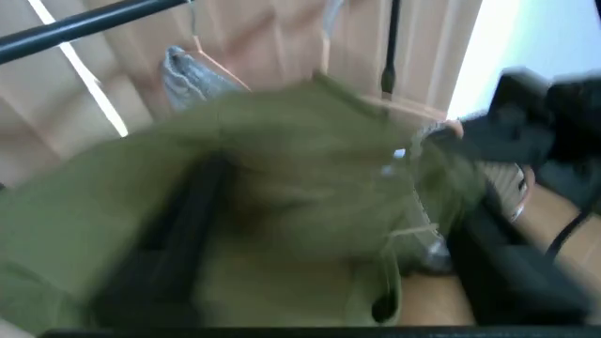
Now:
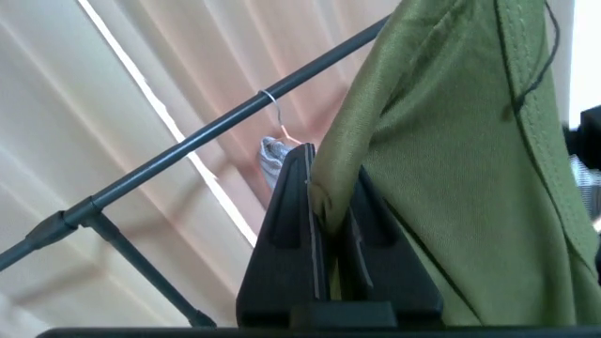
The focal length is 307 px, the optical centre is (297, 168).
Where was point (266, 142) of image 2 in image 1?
[172, 52]
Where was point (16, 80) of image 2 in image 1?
out of view
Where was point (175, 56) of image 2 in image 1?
out of view
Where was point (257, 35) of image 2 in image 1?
out of view
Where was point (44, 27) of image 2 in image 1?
out of view
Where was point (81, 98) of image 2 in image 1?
out of view
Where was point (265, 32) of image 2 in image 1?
out of view
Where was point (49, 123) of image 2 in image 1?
out of view
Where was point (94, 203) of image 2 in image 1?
out of view
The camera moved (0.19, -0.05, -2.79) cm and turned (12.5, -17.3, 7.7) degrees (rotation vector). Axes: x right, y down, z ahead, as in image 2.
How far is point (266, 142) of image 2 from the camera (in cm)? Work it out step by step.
In image 1: (172, 52)
Lens distortion: small
Without the rotation = (172, 52) rotated by (-12.5, 17.3, -7.7) degrees = (266, 139)
Shift in y = 139 − 142 = -3 px, too small to triangulate
Depth ≈ 66.6 cm
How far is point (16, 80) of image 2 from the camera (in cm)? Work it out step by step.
In image 1: out of view, so can't triangulate
Depth ≈ 42.6 cm
